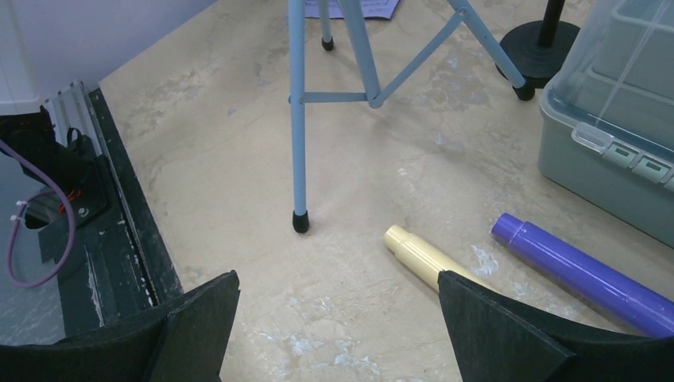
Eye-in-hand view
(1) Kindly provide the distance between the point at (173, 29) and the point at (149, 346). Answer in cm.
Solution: about 83.4 centimeters
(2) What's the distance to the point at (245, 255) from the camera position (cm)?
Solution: about 41.6 centimeters
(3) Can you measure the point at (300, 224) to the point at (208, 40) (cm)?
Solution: about 48.8 centimeters
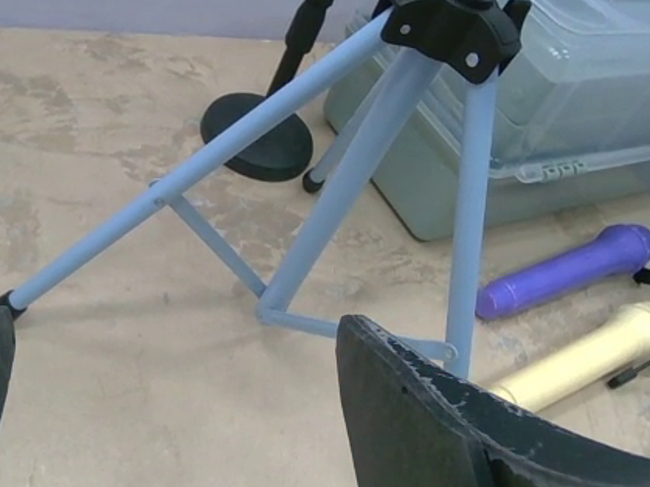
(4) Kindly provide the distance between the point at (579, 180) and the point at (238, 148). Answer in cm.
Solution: about 44.3 centimeters
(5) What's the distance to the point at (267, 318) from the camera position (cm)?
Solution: about 45.7 centimeters
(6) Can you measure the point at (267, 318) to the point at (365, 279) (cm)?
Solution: about 14.3 centimeters
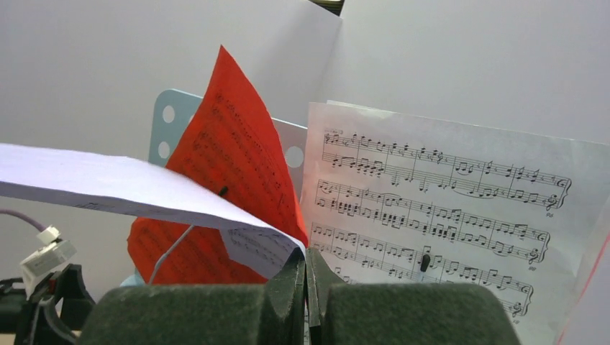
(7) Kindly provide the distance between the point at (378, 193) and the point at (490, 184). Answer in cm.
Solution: about 8.5 centimeters
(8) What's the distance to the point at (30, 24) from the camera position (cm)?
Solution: about 53.9 centimeters
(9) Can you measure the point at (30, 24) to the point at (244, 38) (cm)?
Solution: about 40.4 centimeters
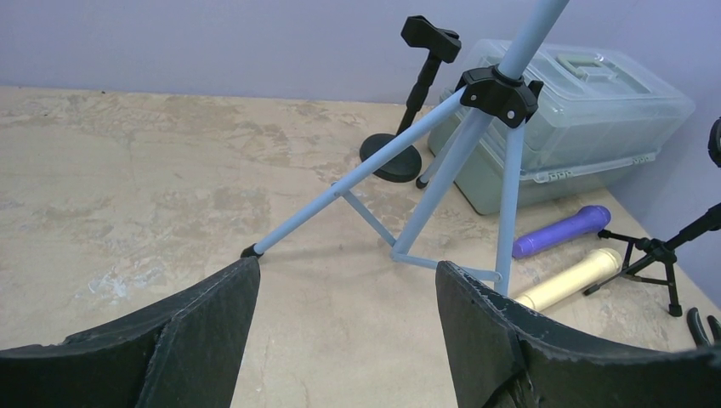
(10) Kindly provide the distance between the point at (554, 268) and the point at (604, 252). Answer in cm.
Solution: about 7.8 centimeters
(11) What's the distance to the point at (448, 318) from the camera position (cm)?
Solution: about 12.5 centimeters
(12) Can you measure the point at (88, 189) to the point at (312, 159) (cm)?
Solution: about 29.5 centimeters
